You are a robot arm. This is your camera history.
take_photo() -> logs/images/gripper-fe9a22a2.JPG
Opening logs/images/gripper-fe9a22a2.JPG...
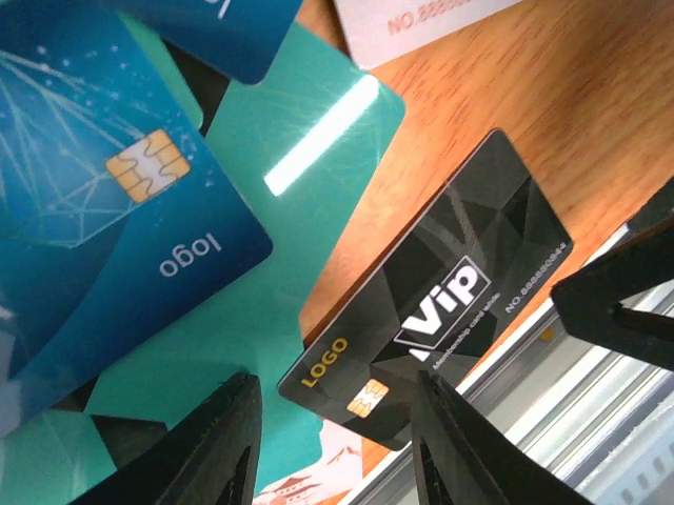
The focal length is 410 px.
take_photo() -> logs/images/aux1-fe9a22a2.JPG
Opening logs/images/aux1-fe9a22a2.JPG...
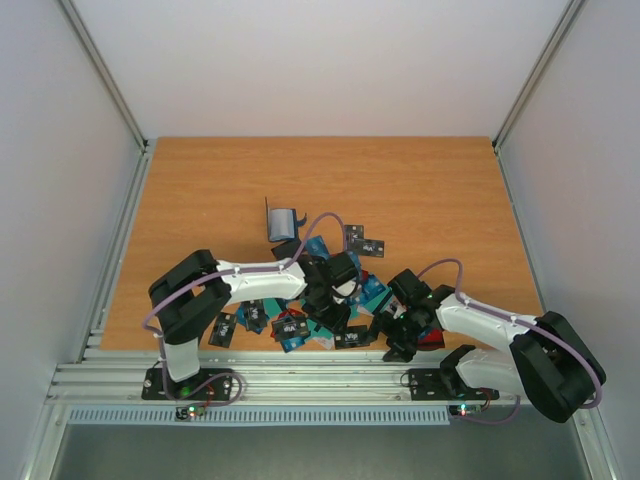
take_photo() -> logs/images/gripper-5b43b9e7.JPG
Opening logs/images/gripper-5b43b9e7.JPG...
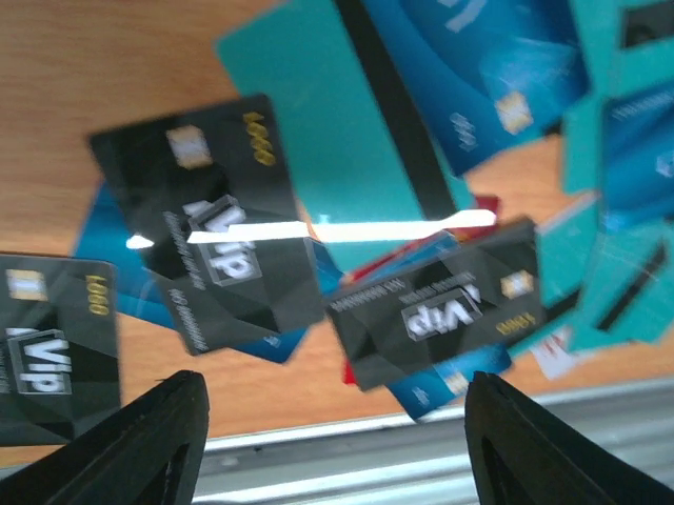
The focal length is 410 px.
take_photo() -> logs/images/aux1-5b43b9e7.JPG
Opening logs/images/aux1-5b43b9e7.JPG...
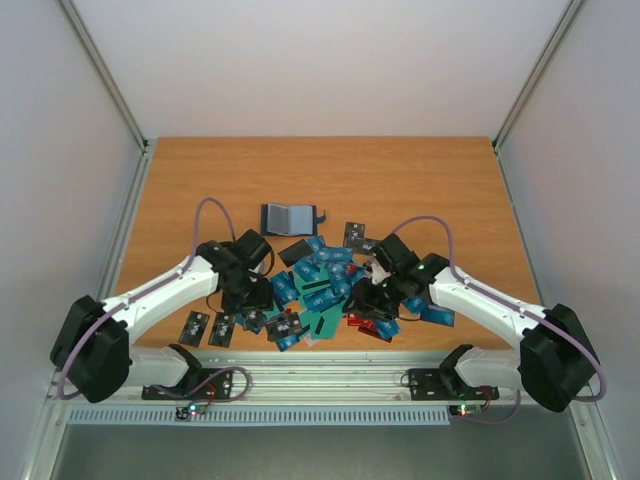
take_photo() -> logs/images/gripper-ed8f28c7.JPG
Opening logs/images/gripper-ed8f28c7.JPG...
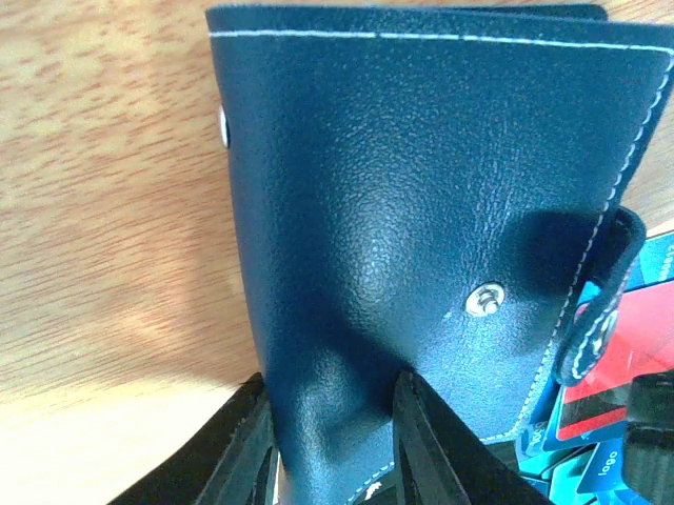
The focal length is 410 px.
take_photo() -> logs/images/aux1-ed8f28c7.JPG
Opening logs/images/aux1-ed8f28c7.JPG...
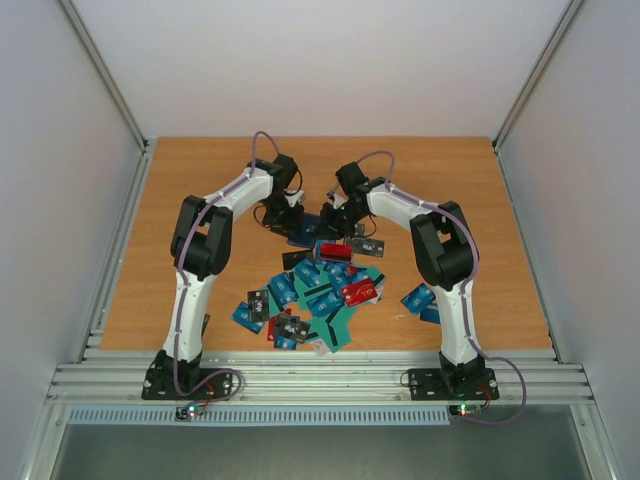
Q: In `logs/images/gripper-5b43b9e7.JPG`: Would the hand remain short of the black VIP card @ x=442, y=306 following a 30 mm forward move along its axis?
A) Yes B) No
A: A
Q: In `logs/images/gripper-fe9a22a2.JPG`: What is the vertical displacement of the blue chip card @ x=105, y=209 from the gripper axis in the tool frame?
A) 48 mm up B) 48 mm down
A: A
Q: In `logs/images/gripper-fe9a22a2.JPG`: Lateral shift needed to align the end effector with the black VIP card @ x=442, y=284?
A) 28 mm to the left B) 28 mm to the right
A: B
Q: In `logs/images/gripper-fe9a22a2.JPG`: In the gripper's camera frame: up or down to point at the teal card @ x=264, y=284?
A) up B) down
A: A
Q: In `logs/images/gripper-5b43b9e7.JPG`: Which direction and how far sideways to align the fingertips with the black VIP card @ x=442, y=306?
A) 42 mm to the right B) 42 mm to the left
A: A
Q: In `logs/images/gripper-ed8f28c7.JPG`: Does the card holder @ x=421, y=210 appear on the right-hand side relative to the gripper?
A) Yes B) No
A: A
